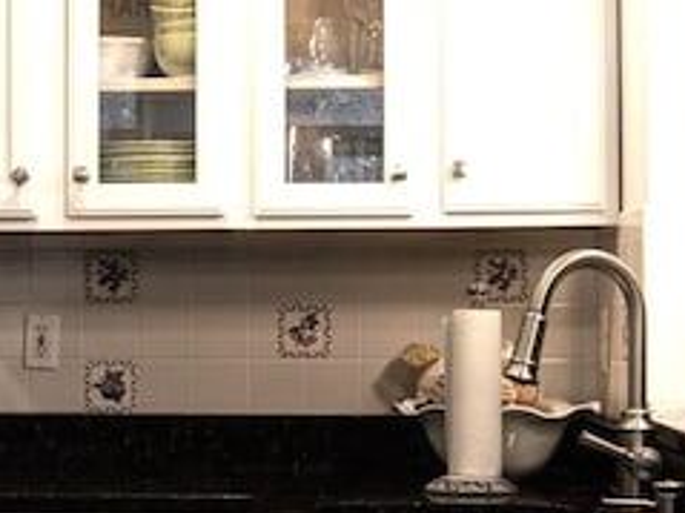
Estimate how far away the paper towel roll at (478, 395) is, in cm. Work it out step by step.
Opposite edges: (476, 308), (473, 483)
True size ≈ 31.1 cm
Size in pixels = √((476 − 473)² + (483 − 308)²) = 175 px
Focal length ≈ 1410 px
Distance = focal length × true size ÷ size in pixels = 1410 × 31.1 ÷ 175 = 250.6 cm
